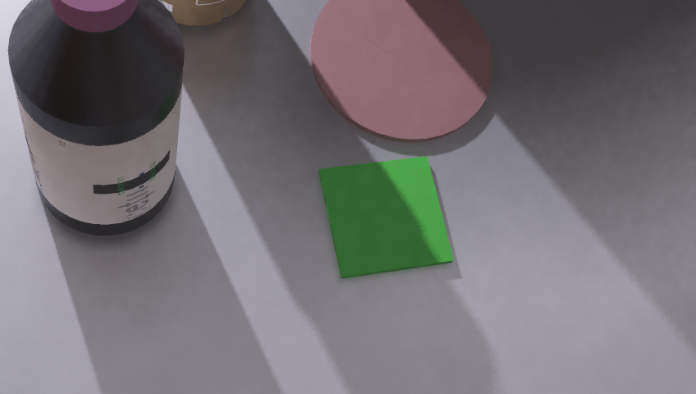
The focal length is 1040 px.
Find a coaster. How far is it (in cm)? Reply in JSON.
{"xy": [401, 66], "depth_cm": 54.9}
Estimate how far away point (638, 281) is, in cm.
53.0
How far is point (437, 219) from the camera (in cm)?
51.9
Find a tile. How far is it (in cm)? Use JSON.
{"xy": [384, 217], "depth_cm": 51.4}
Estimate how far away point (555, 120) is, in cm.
55.9
